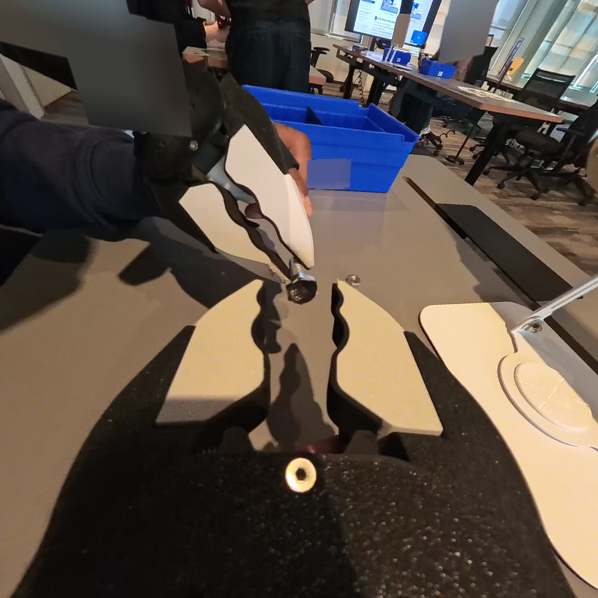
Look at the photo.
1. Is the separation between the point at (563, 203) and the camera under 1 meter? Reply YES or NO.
NO
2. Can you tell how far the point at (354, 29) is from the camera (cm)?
429.9 centimeters
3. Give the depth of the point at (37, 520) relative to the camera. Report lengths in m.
0.140 meters
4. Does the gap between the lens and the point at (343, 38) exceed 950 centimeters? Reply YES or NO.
NO
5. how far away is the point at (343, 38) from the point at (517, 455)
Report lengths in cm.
697.5 centimeters
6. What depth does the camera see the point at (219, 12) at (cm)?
119.9 centimeters
